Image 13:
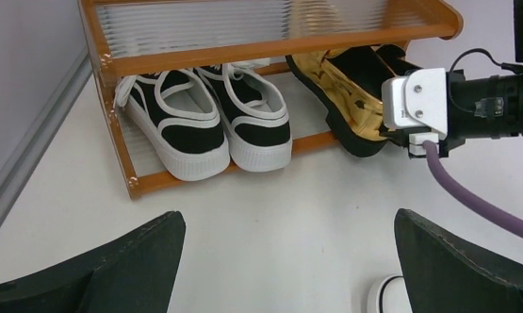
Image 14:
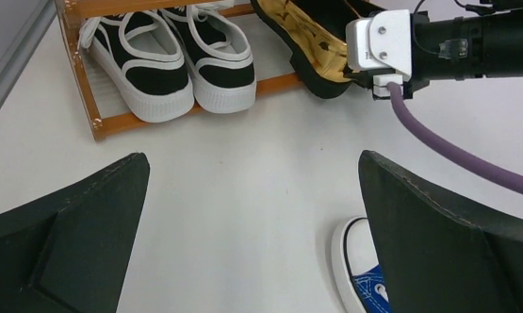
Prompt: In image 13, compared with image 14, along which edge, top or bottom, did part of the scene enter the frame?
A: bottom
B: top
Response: B

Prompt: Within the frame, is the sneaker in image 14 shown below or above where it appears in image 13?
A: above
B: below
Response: A

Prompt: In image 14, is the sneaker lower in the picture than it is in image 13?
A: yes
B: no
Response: B

